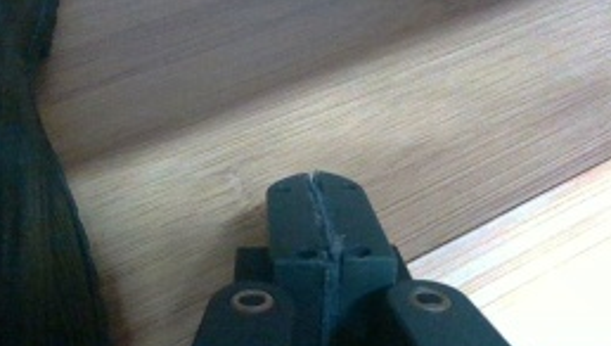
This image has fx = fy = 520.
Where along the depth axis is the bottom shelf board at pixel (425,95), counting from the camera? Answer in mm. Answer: I'd estimate 146 millimetres.
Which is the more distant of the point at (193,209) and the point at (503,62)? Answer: The point at (503,62) is more distant.
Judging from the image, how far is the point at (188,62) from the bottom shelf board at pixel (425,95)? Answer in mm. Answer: ~67 millimetres
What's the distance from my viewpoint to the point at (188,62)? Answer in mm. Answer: About 148 millimetres.
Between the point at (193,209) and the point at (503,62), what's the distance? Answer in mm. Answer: Straight line: 99 millimetres.
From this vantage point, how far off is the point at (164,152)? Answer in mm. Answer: Roughly 129 millimetres from the viewpoint.
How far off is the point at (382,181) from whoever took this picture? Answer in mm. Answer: Depth: 128 millimetres.
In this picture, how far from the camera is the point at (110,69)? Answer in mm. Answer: About 145 millimetres.
